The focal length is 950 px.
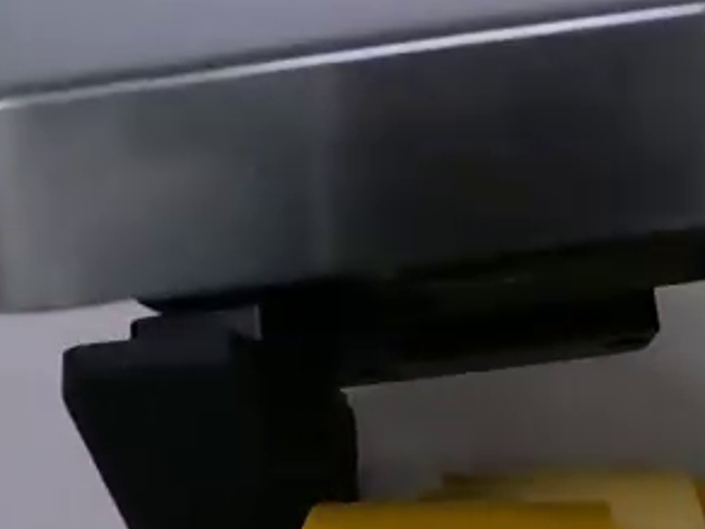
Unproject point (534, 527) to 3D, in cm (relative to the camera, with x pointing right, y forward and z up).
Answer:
(1.8, 8.9, -2.5)

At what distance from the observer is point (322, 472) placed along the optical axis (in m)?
0.106

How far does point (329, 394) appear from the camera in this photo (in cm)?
11.1

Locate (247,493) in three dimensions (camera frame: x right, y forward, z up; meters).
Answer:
(-0.010, 0.097, -0.023)

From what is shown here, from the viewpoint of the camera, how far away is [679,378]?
6.59 inches

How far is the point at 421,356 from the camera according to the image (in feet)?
0.420

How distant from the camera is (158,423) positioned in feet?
0.312

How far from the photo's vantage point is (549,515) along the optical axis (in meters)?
0.091

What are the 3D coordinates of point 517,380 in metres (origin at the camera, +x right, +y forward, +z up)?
(0.030, 0.171, -0.021)

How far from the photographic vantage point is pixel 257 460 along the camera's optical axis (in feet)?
0.315

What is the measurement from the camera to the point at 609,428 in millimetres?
163

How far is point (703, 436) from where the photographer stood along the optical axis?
0.521ft
